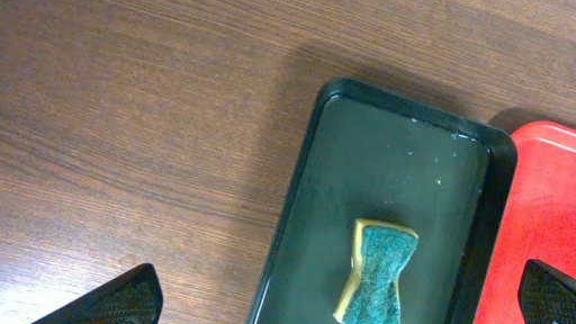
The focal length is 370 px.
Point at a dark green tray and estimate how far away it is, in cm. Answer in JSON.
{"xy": [403, 163], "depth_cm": 35.1}
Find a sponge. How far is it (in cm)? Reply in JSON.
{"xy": [385, 241], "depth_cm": 31.8}
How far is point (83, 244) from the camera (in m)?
0.316
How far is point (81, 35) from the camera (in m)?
0.328
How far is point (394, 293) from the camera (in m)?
0.319
